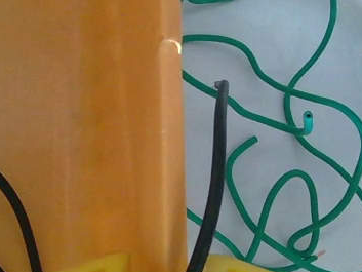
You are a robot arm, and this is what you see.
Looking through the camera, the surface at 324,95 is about 21.0 cm away.
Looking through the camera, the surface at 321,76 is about 21.2 cm away.
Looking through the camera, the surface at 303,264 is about 18.5 cm away.
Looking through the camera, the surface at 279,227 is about 18.3 cm away.
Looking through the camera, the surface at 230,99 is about 18.5 cm away.
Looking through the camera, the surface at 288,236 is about 18.4 cm away.
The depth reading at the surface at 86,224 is 14.0 cm.
